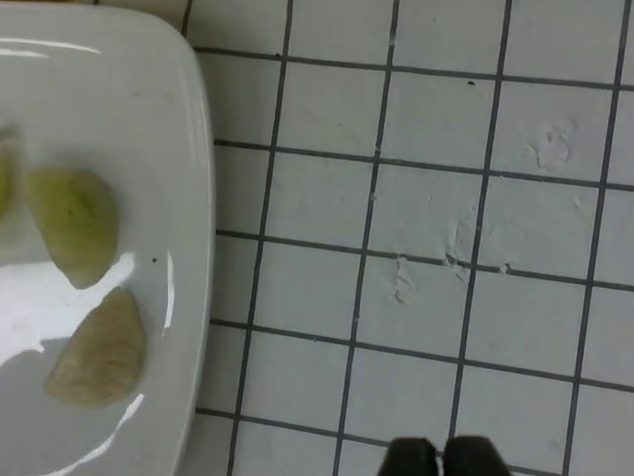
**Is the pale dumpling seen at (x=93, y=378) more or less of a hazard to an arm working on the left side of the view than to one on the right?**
More.

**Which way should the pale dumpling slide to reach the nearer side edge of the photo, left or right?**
Left.

